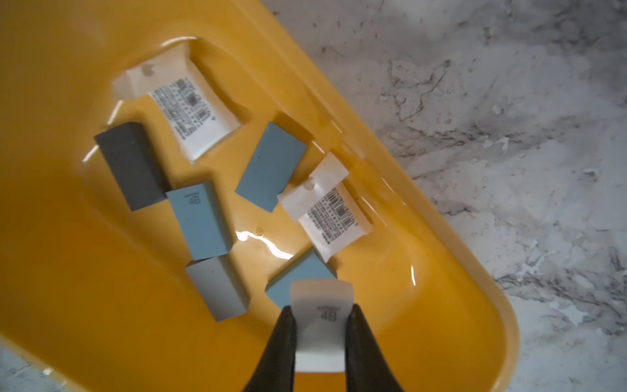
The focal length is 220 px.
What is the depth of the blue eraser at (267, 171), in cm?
12.4
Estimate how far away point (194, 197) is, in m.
0.130
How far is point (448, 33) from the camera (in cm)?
12.1
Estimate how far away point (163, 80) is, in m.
0.111
